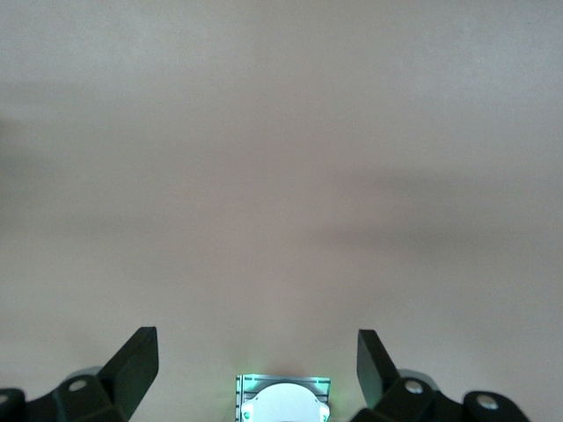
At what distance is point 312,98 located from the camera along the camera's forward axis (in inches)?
20.32

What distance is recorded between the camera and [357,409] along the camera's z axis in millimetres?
746

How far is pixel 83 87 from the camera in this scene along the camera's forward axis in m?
0.506

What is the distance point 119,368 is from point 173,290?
0.545m

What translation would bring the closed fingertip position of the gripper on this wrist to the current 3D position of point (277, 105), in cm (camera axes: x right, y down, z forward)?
(0.1, -22.2, 35.5)

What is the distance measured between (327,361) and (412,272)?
25.6 cm

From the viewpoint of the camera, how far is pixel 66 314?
647 mm

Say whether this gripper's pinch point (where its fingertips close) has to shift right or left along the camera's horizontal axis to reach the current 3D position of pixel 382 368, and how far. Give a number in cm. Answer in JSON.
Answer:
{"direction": "right", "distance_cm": 4.4}

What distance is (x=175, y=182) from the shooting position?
1.835ft

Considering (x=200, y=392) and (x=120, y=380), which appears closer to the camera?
(x=120, y=380)

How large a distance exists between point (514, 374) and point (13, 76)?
1.066 m

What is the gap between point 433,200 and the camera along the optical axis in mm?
577

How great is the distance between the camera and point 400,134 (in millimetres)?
537

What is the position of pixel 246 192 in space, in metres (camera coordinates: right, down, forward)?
(-0.061, -0.032, 0.568)

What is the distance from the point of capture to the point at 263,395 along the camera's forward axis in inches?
27.39

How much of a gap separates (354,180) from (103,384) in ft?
1.627

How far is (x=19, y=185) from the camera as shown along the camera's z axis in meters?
0.557

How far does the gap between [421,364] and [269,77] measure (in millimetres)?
633

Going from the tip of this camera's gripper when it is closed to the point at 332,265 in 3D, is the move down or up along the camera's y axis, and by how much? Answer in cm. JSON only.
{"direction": "down", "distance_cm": 3.7}

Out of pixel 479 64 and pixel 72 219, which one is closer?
pixel 479 64

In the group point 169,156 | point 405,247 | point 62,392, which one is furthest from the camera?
point 405,247

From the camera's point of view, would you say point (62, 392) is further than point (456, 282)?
No

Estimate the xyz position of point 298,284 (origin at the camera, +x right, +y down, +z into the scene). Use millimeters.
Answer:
(28, 133, 630)

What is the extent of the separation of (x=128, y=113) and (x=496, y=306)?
74.3 cm

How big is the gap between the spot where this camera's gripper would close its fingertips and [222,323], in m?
0.531

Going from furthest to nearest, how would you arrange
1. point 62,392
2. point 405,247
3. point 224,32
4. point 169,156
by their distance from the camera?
point 405,247 → point 169,156 → point 224,32 → point 62,392

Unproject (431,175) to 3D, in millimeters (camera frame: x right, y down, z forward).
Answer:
(244, -61, 561)
